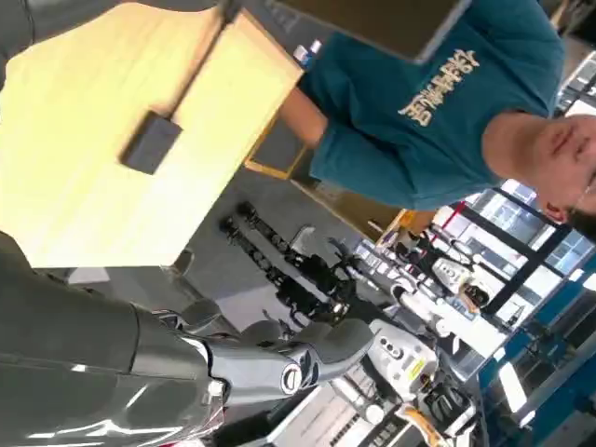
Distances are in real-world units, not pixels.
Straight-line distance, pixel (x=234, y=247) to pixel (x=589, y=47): 258 centimeters.
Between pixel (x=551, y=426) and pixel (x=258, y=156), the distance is 346 centimeters.
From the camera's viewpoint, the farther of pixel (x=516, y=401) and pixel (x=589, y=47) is pixel (x=516, y=401).
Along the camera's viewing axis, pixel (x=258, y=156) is 227 centimeters out.
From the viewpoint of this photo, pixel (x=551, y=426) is 360 centimeters away.
